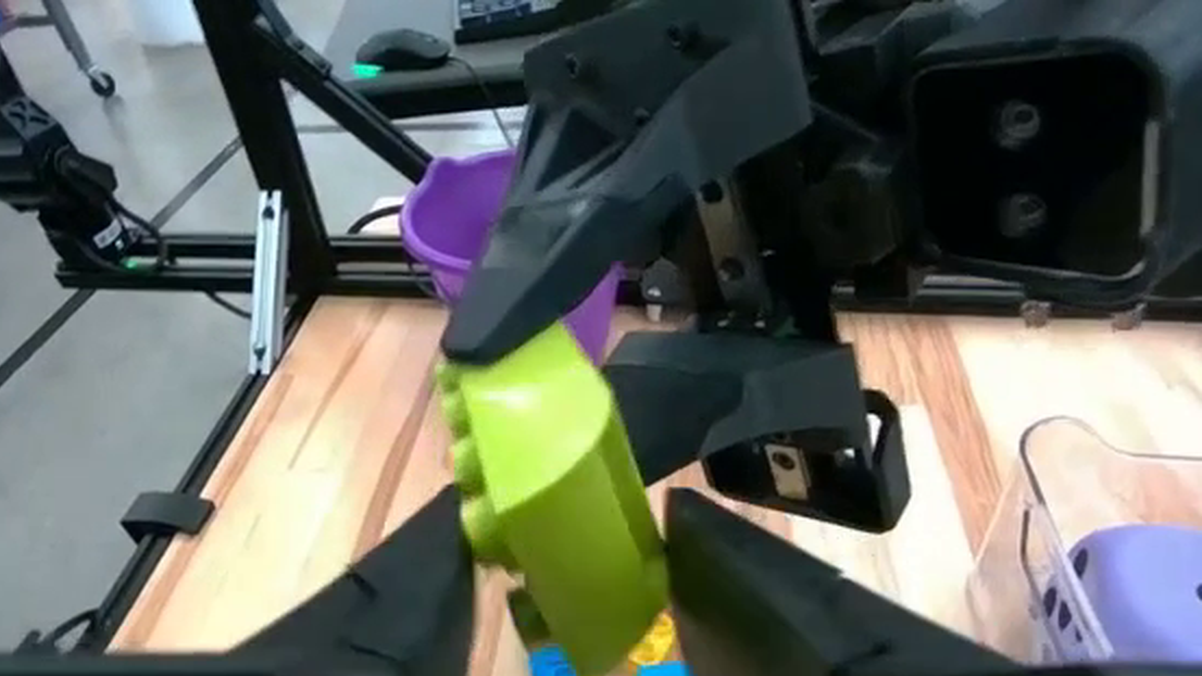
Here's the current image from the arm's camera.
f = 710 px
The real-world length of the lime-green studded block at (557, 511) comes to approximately 0.048 m.
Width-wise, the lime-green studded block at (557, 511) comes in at 0.023 m.
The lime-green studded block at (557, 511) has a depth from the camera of 0.086 m.
